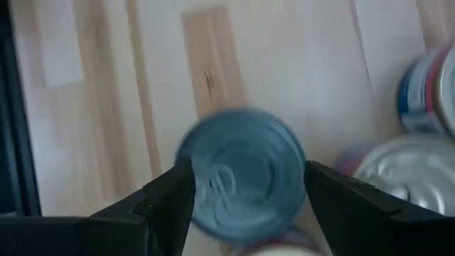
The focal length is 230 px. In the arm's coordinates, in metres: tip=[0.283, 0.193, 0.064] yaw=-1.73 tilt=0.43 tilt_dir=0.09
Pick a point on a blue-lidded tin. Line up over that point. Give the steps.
Blue-lidded tin: pixel (241, 169)
Going straight down, the gripper lands at: (255, 163)
Offset right in the image ≈ -0.009 m
Offset up in the image ≈ -0.003 m
Image right, in the arm's axes = (cos(yaw), sin(yaw)) = (cos(-1.73), sin(-1.73)) = (-0.159, -0.987)
Image up, in the arm's axes = (-sin(yaw), cos(yaw)) = (0.987, -0.159)
Move = offset right × image right + offset up × image up = -0.009 × (-0.159, -0.987) + (-0.003) × (0.987, -0.159) = (-0.002, 0.009) m
New position = tip + move = (0.283, 0.193) + (-0.002, 0.009) = (0.281, 0.202) m
Length of the move = √((-0.002)² + 0.009²) = 0.009 m
Lined up before the move (within 0.02 m)? 0.009 < 0.02, so yes
